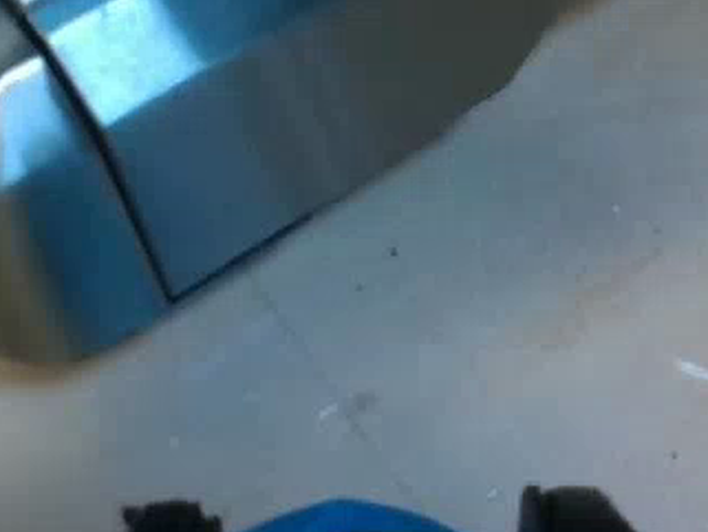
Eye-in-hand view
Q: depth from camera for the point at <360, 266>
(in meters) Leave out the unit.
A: 0.19
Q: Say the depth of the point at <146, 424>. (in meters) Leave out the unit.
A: 0.18
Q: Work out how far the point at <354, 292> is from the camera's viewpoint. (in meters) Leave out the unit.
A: 0.19
